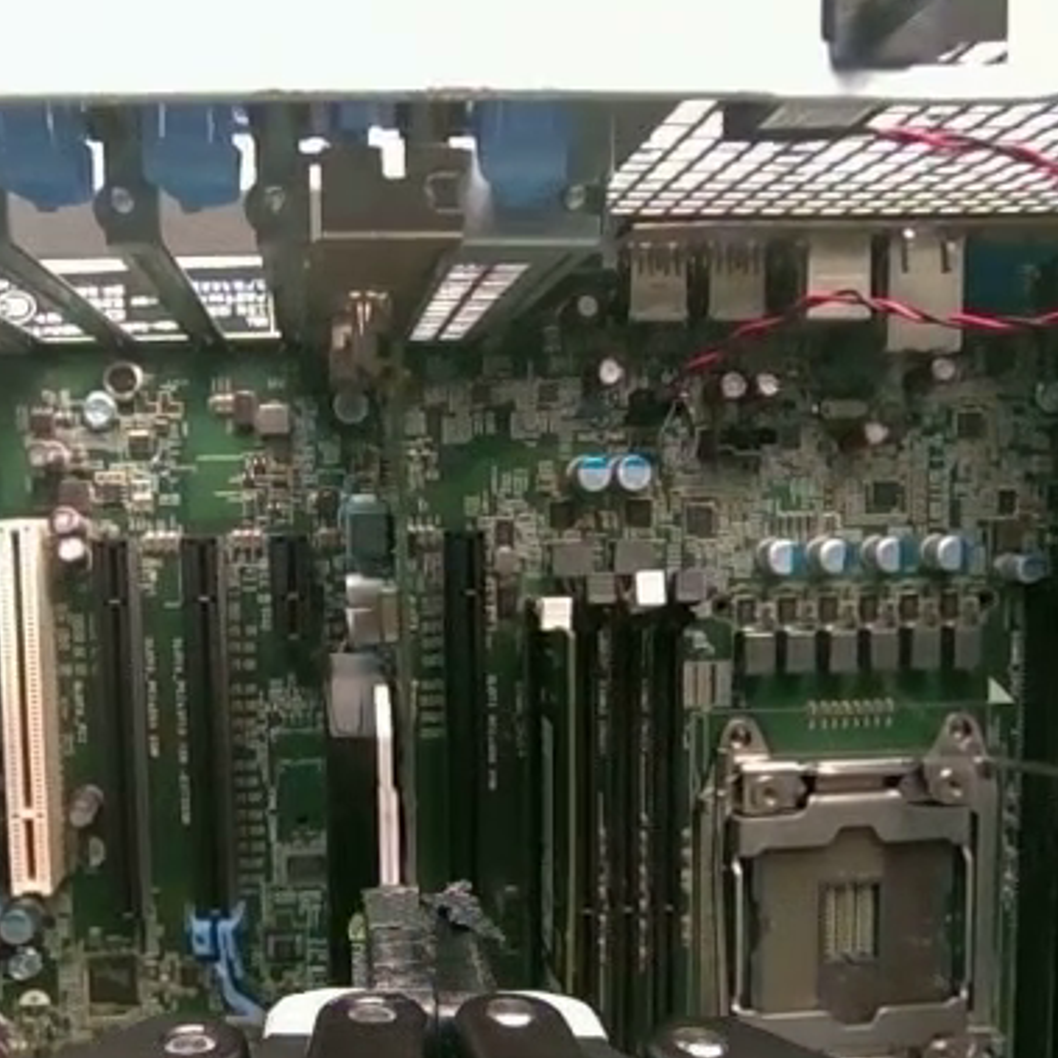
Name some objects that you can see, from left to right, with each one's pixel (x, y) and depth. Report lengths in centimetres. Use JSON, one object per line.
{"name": "black RAM slot", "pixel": [121, 735], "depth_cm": 25.4}
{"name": "black RAM slot", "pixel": [210, 771], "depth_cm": 26.1}
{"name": "black RAM slot", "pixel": [464, 785], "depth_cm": 26.4}
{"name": "blue capacitor", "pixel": [587, 473], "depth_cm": 25.3}
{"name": "blue capacitor", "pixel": [635, 475], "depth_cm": 25.3}
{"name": "blue capacitor", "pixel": [774, 556], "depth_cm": 25.7}
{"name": "blue capacitor", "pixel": [827, 556], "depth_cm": 25.7}
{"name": "blue capacitor", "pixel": [944, 554], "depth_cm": 25.8}
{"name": "blue capacitor", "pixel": [1031, 568], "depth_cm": 26.1}

